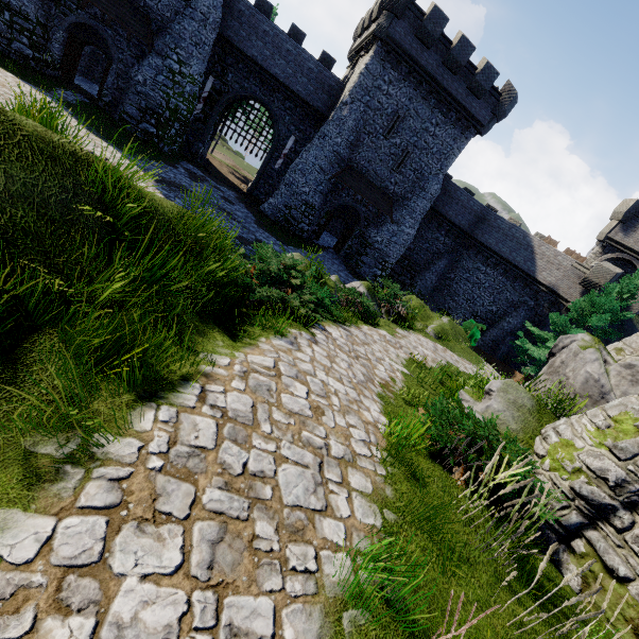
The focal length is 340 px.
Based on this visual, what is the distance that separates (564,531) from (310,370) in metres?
4.56

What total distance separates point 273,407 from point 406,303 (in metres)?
13.2

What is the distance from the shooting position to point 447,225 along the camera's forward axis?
31195 mm

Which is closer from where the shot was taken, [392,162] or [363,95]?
[363,95]

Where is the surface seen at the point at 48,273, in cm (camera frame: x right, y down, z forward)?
(-248, -42, 314)

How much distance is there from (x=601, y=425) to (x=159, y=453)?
20.8 ft

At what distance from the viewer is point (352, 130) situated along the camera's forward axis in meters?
24.8

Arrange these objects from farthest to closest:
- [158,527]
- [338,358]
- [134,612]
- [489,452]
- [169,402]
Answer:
[338,358] → [489,452] → [169,402] → [158,527] → [134,612]

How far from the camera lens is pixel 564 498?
5167 mm

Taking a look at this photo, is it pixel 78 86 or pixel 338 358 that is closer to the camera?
pixel 338 358

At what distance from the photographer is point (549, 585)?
4.13 m

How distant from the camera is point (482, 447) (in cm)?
505

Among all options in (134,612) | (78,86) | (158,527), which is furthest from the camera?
(78,86)

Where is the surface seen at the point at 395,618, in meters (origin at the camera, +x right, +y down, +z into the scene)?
(0.60, 2.34, 2.66)

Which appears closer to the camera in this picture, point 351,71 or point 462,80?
point 462,80

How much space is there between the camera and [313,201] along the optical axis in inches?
1042

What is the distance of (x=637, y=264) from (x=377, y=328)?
2740 centimetres

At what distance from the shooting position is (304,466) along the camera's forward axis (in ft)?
11.1

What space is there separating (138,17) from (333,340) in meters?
25.4

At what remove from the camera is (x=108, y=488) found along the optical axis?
2306mm

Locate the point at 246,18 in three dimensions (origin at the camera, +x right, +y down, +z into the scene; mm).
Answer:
(-5013, -20807, 23486)

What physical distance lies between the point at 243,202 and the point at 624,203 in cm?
3032

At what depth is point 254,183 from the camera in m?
29.0
